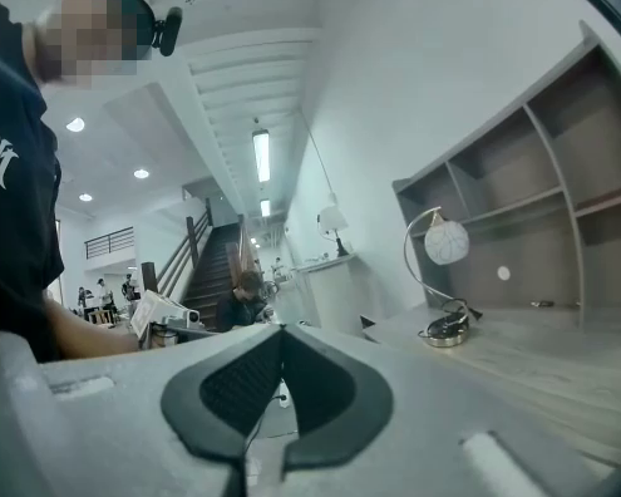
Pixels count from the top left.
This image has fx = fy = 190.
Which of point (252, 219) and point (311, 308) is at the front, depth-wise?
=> point (311, 308)
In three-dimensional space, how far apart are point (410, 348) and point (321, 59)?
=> 1.979 m
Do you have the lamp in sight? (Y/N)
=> Y
